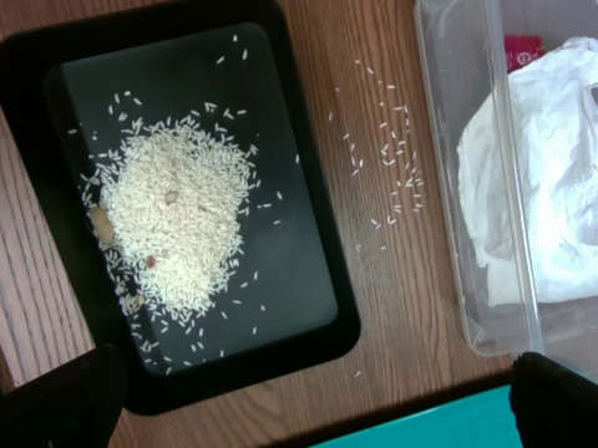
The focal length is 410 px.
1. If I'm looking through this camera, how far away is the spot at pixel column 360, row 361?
35.4 cm
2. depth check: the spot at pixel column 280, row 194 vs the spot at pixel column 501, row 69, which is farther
the spot at pixel column 280, row 194
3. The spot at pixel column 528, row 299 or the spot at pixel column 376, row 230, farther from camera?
the spot at pixel column 376, row 230
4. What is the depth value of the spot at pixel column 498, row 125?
24.0 cm
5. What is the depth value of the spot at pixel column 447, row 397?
37.0 cm
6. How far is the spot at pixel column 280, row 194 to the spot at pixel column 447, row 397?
24.5 cm
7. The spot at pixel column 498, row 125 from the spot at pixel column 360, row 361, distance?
22.5 cm
